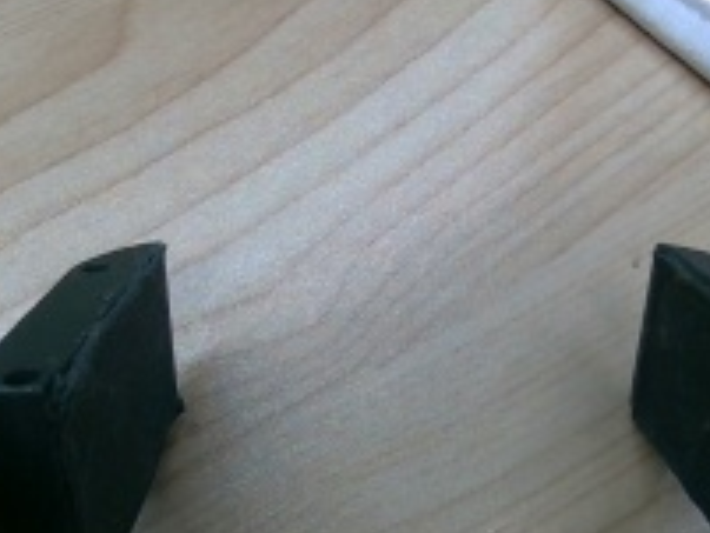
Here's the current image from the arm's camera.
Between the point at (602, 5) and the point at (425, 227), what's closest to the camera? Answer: the point at (425, 227)
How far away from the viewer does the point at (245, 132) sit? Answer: 12.9 centimeters
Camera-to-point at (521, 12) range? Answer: 14.4 centimeters
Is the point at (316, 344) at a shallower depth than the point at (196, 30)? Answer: yes
